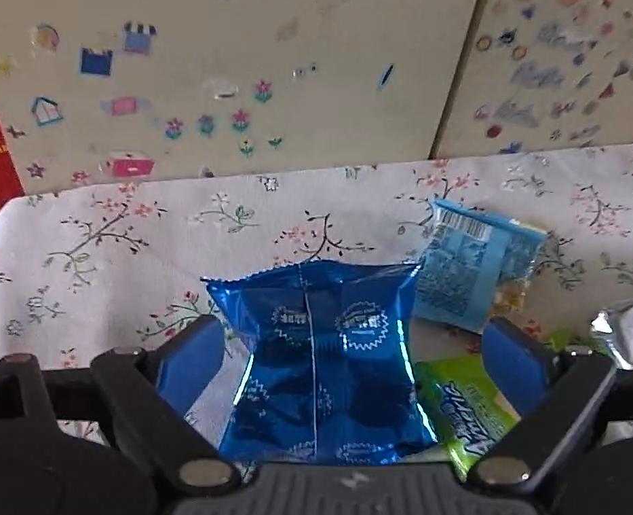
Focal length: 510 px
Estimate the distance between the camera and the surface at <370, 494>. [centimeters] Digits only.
5.9
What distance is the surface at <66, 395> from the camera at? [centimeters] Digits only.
8.9
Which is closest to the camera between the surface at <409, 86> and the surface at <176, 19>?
surface at <176, 19>
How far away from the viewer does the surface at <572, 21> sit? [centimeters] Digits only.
25.1
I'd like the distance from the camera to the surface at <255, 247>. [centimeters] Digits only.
26.2
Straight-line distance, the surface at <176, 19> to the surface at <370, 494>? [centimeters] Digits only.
21.6
